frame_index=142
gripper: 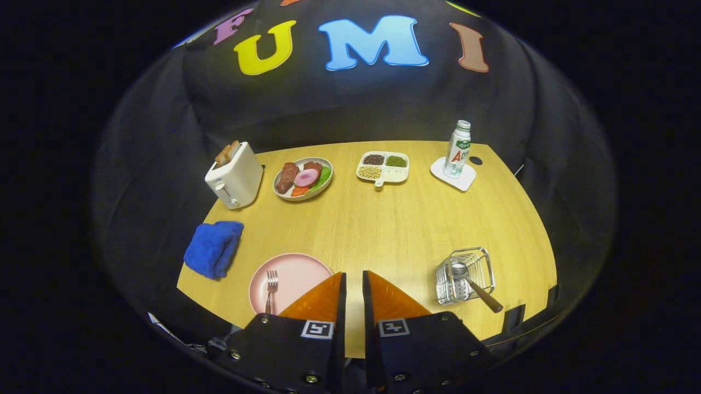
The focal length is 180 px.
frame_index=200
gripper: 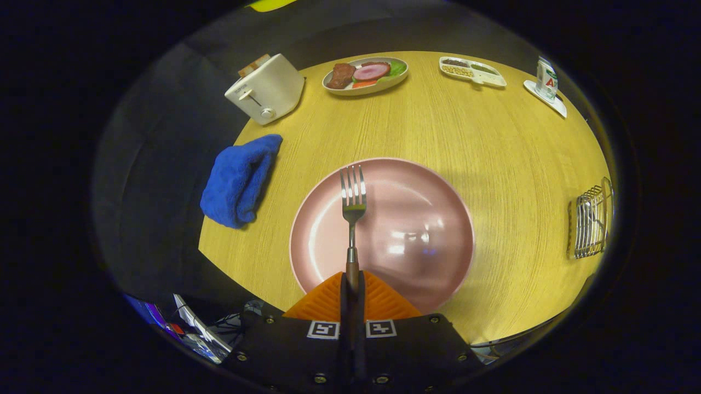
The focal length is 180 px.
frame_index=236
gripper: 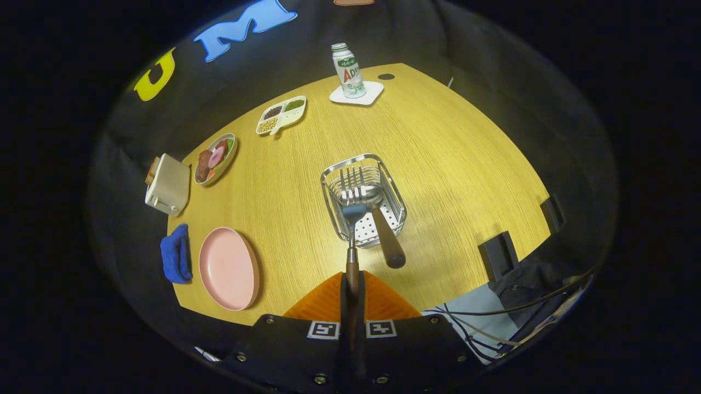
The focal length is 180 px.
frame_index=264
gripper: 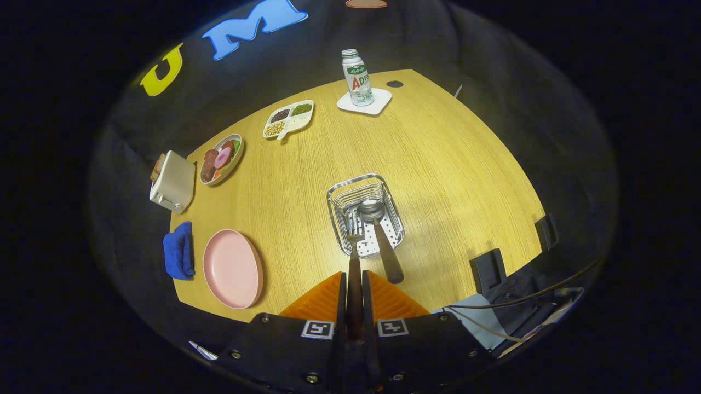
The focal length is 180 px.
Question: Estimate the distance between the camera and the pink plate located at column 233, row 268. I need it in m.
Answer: Roughly 0.297 meters

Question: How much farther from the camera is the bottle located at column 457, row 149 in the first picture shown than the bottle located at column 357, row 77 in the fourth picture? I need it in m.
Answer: 0.088 meters

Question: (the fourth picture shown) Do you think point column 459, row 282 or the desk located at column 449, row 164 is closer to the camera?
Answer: Point column 459, row 282

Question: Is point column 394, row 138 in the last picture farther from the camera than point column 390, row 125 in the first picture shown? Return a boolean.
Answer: False

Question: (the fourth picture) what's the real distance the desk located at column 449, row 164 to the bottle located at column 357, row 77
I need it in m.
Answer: Roughly 0.327 meters

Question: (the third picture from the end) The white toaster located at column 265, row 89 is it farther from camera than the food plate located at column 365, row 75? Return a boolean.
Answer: False

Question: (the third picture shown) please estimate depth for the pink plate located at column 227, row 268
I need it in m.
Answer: Roughly 0.279 meters

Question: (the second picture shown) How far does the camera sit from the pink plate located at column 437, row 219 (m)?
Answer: Roughly 0.175 meters

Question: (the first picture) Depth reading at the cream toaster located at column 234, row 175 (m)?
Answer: Roughly 0.416 meters

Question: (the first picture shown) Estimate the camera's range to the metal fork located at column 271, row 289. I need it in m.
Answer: Roughly 0.307 meters

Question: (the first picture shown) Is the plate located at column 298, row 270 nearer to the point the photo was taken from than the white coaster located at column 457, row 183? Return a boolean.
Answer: True

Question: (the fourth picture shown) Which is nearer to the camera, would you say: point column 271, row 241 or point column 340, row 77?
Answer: Point column 271, row 241

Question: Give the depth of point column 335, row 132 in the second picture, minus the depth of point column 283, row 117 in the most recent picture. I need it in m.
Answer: -0.185 meters

